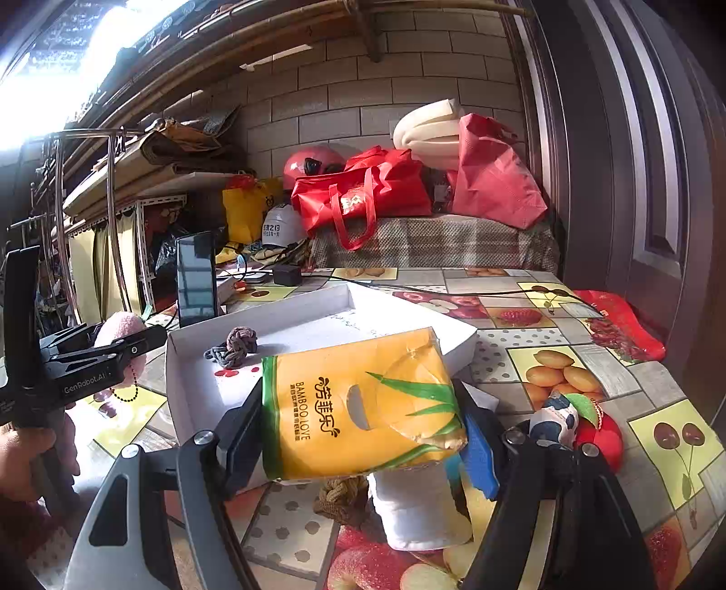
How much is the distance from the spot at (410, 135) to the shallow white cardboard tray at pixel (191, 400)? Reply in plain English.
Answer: The straight-line distance between the spot at (410, 135) and the shallow white cardboard tray at pixel (191, 400) is 85.9 cm.
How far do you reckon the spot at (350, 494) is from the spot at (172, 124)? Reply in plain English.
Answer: Measured point to point, the spot at (350, 494) and the spot at (172, 124) are 113.1 cm apart.
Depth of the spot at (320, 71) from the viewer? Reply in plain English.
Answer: From the look of it, the spot at (320, 71) is 89.3 cm from the camera.
